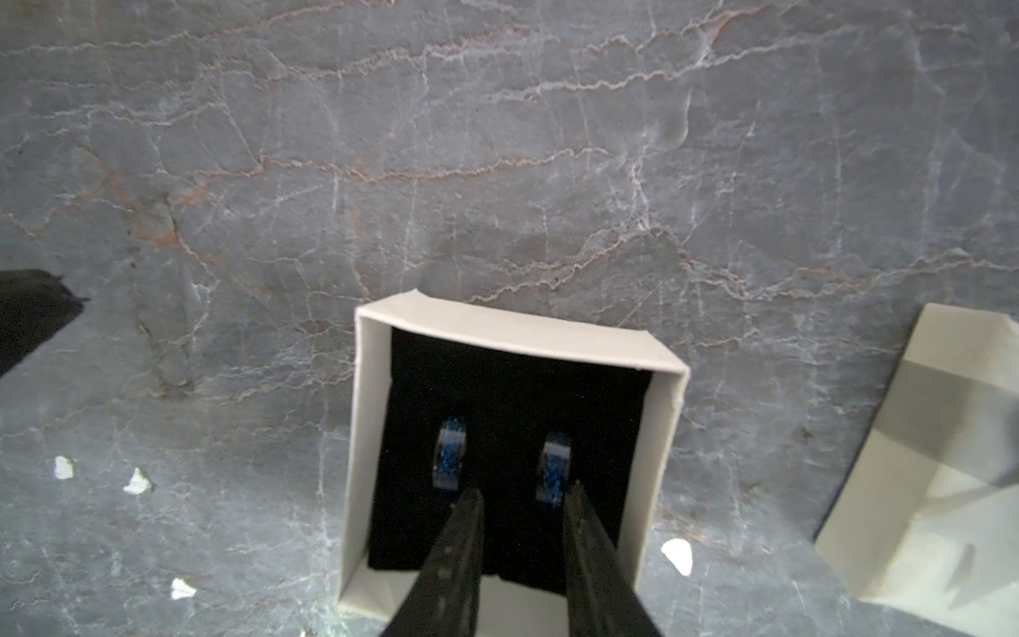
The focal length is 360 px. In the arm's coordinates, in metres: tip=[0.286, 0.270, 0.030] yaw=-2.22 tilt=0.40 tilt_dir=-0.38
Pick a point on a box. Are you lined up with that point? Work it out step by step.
Box: at (918, 536)
Spot straight below the gripper: (522, 484)
Offset right in the picture ~ 0.098 m
Offset up in the picture ~ -0.001 m
Picture right, in the arm's axes = (cos(yaw), sin(yaw)) = (cos(-2.22), sin(-2.22)) = (-0.605, -0.797)
Picture up, in the arm's axes = (-sin(yaw), cos(yaw)) = (0.797, -0.605)
Move = offset right * picture right + offset up * picture up = 0.098 * (-0.605, -0.797) + (-0.001) * (0.797, -0.605) = (-0.060, -0.078) m
Target = tip + move = (0.286, 0.270) + (-0.060, -0.078) = (0.226, 0.192) m
Distance to move = sqrt((-0.060)**2 + (-0.078)**2) = 0.098 m
Lined up (within 0.02 m)? 0.098 >= 0.02, so no
